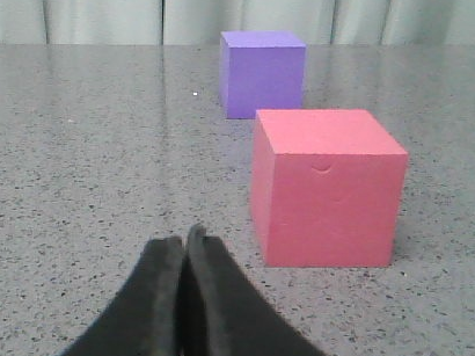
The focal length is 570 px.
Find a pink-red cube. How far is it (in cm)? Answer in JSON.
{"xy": [329, 168], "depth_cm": 25.6}
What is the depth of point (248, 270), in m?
0.27
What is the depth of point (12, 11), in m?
0.67
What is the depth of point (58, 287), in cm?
26.0
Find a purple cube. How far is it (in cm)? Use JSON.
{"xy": [263, 64], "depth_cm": 44.7}
